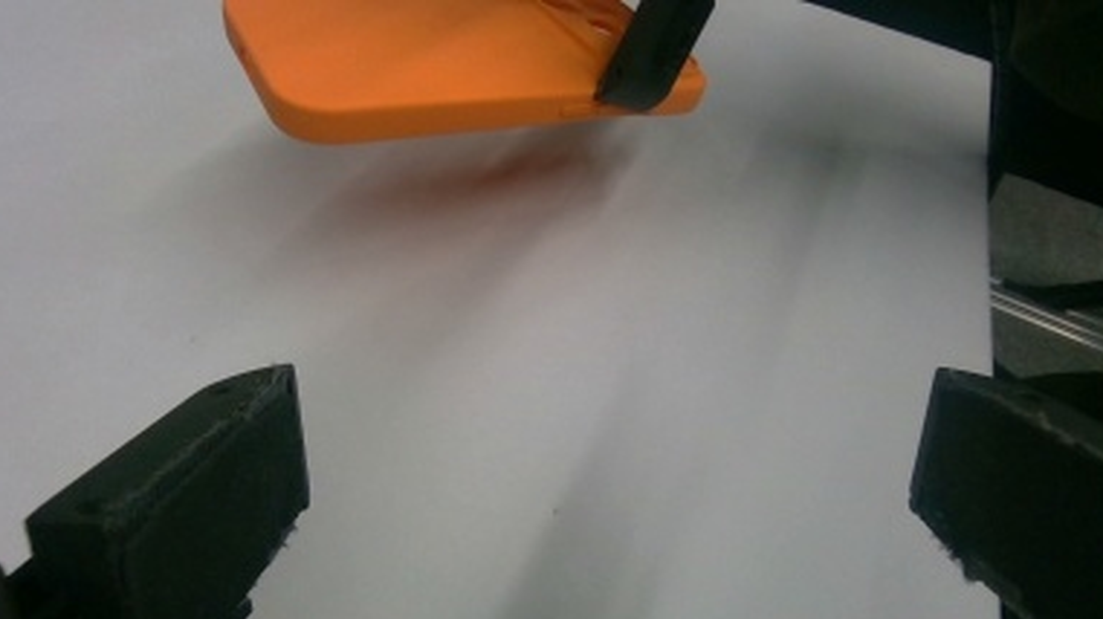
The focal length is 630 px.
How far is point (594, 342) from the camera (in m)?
0.221
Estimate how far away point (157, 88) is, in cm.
26.7
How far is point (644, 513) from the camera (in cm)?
18.6
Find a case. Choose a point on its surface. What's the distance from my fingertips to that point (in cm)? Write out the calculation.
Where the fingertips would meet: pixel (610, 383), depth ≈ 11.2 cm
Case: pixel (432, 67), depth ≈ 18.2 cm
Forward = object depth - fingertip depth = 18.2 - 11.2 = 7.0 cm
Right of the fingertips ≈ -4.5 cm
Down from the fingertips ≈ -8.8 cm
Distance = √(forward² + right² + down²) = √(7.0² + (-4.5)² + (-8.8)²) = 12.1 cm
